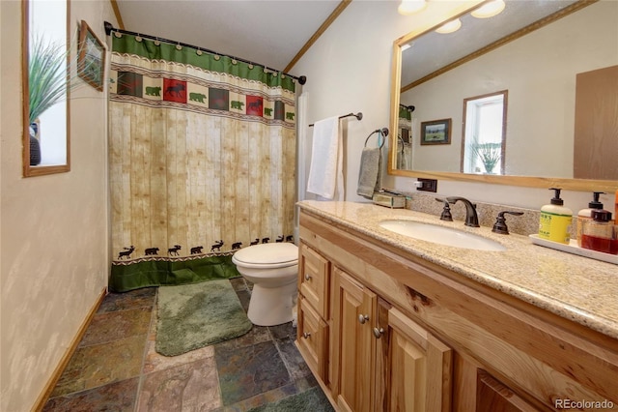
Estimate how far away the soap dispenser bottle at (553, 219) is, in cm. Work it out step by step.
Endpoints: (558, 188), (552, 241)
True size ≈ 15.0 cm
Apparent size = √((558 − 552)² + (241 − 188)²) = 53 px
Focal length ≈ 270 px
Distance from the camera = focal length × true size ÷ apparent size = 270 × 15.0 ÷ 53 = 76.4 cm
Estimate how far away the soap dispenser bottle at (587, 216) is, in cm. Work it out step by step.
Endpoints: (602, 193), (576, 238)
True size ≈ 13.7 cm
Apparent size = √((602 − 576)² + (238 − 193)²) = 52 px
Distance from the camera = focal length × true size ÷ apparent size = 270 × 13.7 ÷ 52 = 71.1 cm
